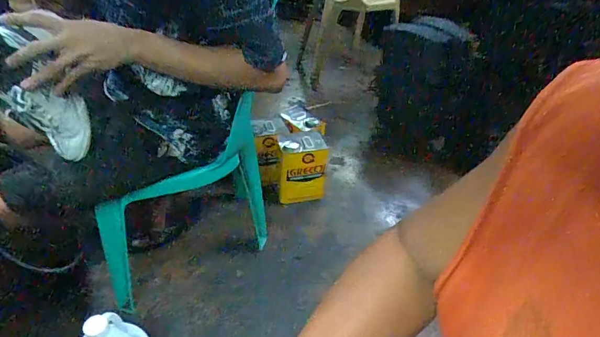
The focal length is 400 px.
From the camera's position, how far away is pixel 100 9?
0.748 m

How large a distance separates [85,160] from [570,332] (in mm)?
798

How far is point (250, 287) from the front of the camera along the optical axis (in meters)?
1.085

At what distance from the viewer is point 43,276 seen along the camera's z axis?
81.5 cm

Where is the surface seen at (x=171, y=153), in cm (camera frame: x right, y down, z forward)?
(-27.0, -3.1, 84.6)

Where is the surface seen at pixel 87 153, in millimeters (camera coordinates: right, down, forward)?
(-405, -28, 766)

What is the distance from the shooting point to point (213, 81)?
800 mm

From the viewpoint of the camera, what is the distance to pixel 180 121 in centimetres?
83.7

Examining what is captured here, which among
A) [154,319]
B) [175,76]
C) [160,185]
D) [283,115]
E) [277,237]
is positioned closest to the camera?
[175,76]

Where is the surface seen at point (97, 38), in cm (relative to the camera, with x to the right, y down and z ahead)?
(-32.8, -21.0, 65.2)

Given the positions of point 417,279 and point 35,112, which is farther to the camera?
point 35,112

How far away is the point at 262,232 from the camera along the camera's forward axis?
1.101 m

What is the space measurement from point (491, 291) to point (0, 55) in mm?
706

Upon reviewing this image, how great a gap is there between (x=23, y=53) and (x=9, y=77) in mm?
48

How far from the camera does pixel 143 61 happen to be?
0.717 m

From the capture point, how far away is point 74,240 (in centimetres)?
83.2

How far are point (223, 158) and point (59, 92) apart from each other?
35.9 centimetres

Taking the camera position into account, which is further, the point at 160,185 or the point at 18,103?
the point at 160,185

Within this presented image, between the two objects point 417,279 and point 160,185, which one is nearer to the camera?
point 417,279

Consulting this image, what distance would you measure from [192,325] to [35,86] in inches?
26.11

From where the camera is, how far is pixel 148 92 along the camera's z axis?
0.767m

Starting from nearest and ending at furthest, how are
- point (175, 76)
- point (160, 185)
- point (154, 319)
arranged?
point (175, 76) → point (160, 185) → point (154, 319)

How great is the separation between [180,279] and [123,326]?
0.720ft
